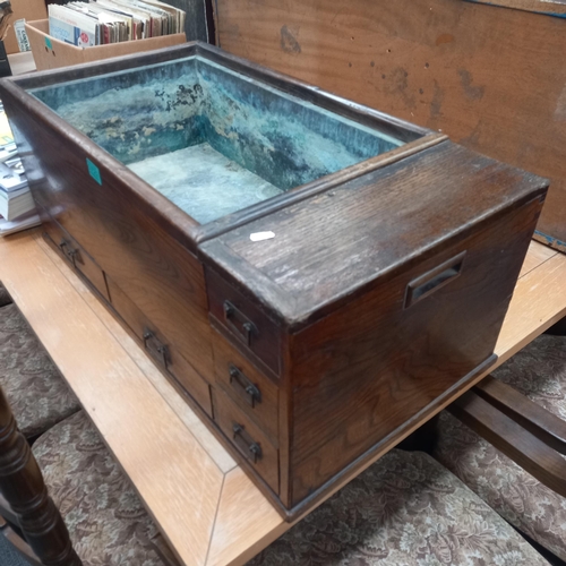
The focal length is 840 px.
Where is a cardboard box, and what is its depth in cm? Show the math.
Pixel: (79, 56)
Opposite edges: (32, 49), (186, 40)
Size in pixels = √((186 - 32)² + (49 - 40)²) = 154 px
True size ≈ 33.5 cm
Depth = focal length · true size / size in pixels = 840 · 33.5 / 154 = 182.7 cm
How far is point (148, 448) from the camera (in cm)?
115.0
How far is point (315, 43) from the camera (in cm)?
173.8
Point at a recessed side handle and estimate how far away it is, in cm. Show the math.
Pixel: (434, 280)
Opposite edges: (404, 305), (465, 253)
Size in pixels = √((465 - 404)² + (305 - 253)²) = 80 px
True size ≈ 9.5 cm
Depth = focal length · true size / size in pixels = 840 · 9.5 / 80 = 99.8 cm
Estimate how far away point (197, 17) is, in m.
2.073
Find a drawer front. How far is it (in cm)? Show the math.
Pixel: (160, 348)
Opposite edges: (108, 277), (211, 416)
Size in pixels = √((211 - 108)² + (416 - 277)²) = 173 px
True size ≈ 25.3 cm
Depth = focal length · true size / size in pixels = 840 · 25.3 / 173 = 122.8 cm
